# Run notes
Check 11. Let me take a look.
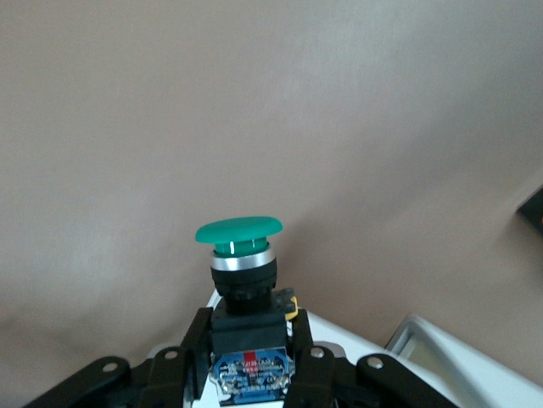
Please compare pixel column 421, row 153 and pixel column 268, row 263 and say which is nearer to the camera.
pixel column 268, row 263
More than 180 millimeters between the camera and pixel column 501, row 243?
yep
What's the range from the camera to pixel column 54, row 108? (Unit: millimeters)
302 millimeters
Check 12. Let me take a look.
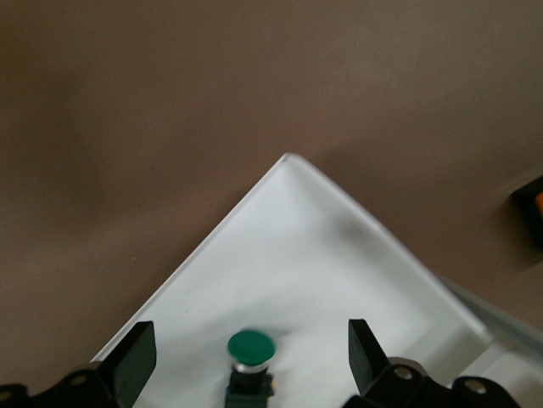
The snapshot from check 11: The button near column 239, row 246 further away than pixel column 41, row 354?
nope
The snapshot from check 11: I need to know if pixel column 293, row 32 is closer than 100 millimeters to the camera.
nope
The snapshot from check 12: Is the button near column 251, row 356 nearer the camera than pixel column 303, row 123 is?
yep
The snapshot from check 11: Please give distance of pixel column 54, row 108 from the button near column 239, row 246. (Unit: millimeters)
268 millimeters
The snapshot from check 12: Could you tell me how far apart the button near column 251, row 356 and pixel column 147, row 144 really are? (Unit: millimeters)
230 millimeters
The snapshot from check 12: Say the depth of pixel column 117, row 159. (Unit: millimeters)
335 millimeters
